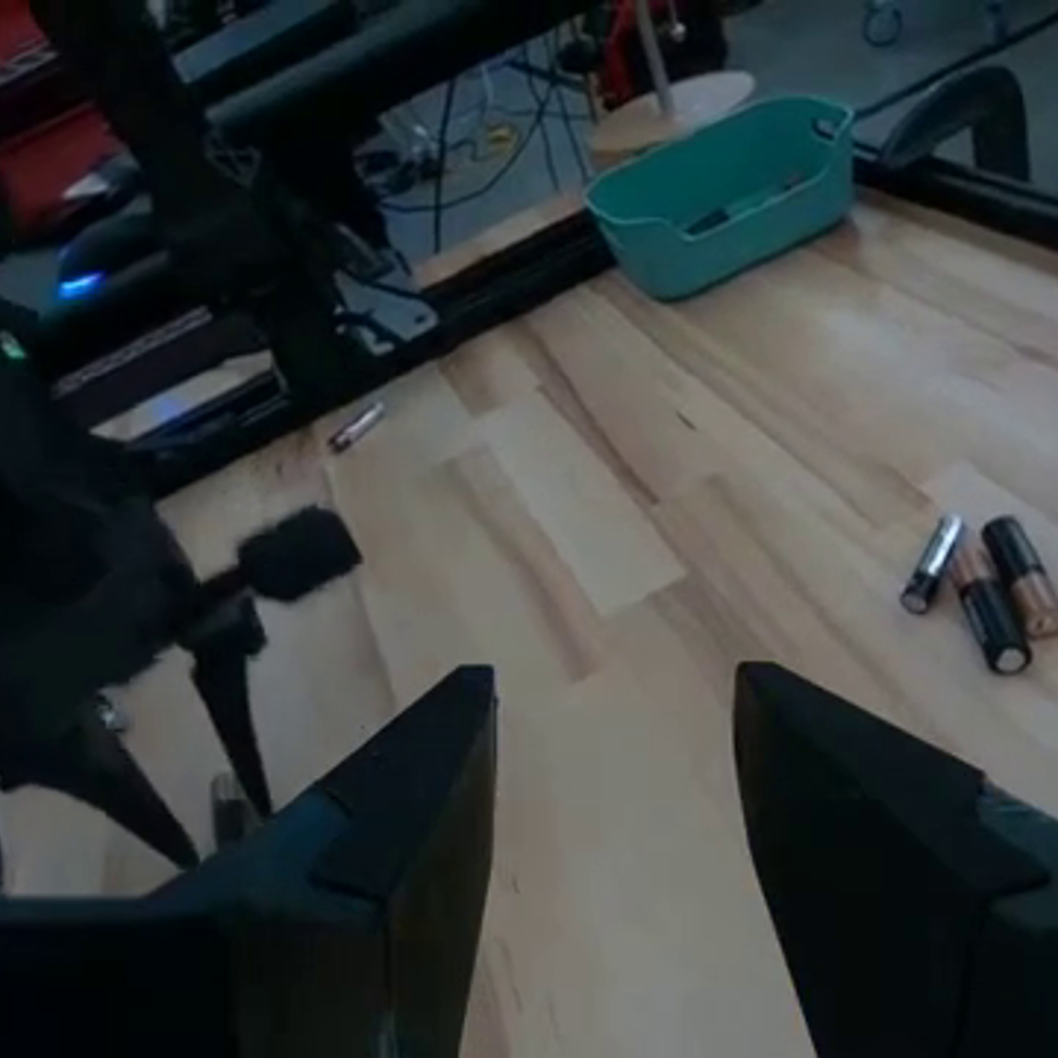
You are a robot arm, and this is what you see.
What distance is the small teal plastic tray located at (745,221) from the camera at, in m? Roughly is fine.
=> From the lens, the small teal plastic tray located at (745,221) is about 0.55m away.
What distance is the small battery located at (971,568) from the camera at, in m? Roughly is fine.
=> From the lens, the small battery located at (971,568) is about 0.34m away.
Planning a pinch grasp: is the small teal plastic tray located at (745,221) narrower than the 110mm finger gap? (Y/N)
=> N.
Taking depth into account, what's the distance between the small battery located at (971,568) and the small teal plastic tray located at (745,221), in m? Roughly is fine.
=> Measured point to point, the small battery located at (971,568) and the small teal plastic tray located at (745,221) are 0.29m apart.
